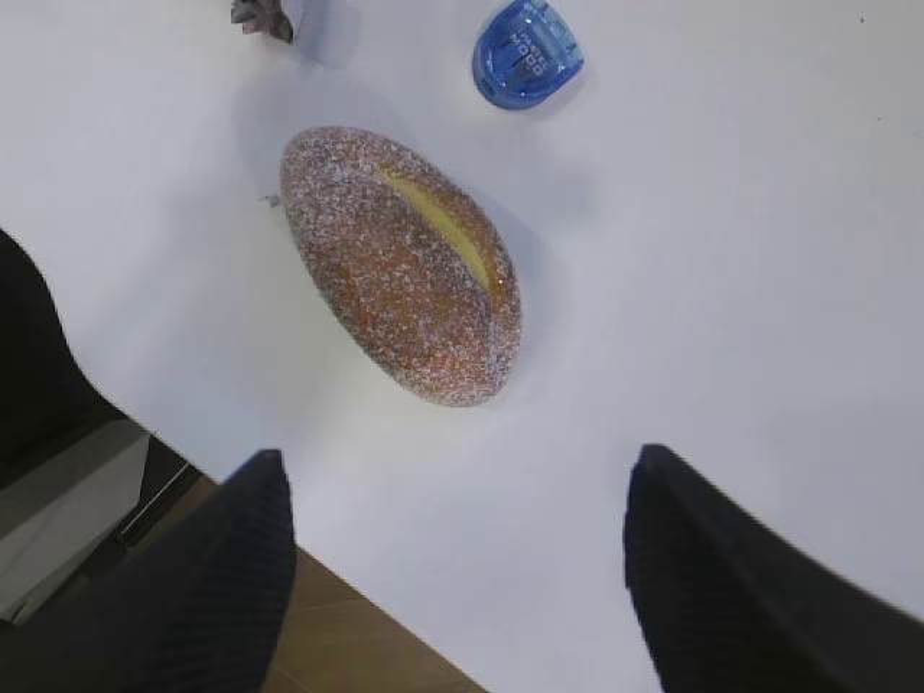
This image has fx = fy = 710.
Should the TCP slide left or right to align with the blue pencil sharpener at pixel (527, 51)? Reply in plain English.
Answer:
Horizontally, the blue pencil sharpener at pixel (527, 51) is offset from the gripper to the right.
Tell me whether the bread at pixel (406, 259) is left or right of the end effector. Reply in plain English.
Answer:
Aligning the TCP with the bread at pixel (406, 259) requires a shift to the left.
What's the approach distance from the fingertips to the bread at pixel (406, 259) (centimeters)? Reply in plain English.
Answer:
The forward distance from the fingertips along the gripper's axis to the bread at pixel (406, 259) is 11.4 cm.
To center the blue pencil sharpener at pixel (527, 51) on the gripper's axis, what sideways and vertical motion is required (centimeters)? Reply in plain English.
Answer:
Aligning the claw with the blue pencil sharpener at pixel (527, 51) in the gripper's frame takes 3.1 cm right and 5.4 cm up.
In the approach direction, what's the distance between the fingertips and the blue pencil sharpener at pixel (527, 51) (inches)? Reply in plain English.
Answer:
Measured along the approach axis, the fingertips are short of the blue pencil sharpener at pixel (527, 51) by 7.5 in.
